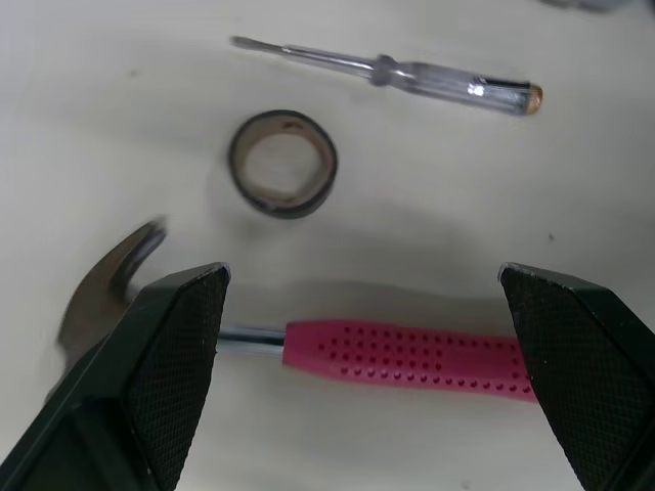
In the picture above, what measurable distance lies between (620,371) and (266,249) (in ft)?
0.37

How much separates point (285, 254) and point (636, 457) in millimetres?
113

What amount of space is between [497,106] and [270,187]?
0.331 ft

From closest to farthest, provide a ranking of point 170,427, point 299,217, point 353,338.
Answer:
point 170,427 → point 353,338 → point 299,217

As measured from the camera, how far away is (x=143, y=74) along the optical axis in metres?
0.16

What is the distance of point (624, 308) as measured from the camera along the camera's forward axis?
0.07 meters

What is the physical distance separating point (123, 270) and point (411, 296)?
0.332 feet

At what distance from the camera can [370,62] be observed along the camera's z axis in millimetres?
167

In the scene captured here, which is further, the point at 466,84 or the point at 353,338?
the point at 466,84

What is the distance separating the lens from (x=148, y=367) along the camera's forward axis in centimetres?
6.0

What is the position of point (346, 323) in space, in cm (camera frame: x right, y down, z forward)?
(0.6, 2.6, 13.6)

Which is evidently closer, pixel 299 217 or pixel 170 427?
pixel 170 427

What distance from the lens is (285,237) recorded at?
0.15 m

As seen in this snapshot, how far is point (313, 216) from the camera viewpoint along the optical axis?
154mm

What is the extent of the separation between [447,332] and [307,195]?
0.233 feet

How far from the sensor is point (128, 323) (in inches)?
2.55

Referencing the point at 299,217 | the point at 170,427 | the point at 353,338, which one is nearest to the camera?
the point at 170,427

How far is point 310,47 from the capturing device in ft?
0.55

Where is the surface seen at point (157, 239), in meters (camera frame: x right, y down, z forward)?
(-0.062, -0.002, 0.147)

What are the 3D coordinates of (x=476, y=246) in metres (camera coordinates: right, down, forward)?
(0.057, 0.000, 0.154)

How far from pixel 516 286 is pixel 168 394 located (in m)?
0.08

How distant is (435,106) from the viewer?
16.7 centimetres
